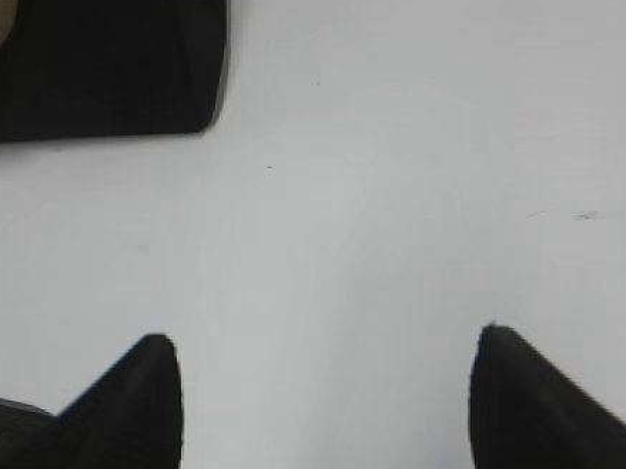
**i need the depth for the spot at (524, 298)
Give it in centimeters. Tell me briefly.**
From the lens, the spot at (524, 298) is about 34.4 centimeters away.

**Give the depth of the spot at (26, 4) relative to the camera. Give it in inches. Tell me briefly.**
The spot at (26, 4) has a depth from the camera of 13.9 inches.

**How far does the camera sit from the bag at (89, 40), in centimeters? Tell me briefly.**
From the viewpoint of this photo, the bag at (89, 40) is 36.6 centimeters away.

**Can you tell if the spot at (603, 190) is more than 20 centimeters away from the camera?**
yes

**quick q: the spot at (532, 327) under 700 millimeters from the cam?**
yes

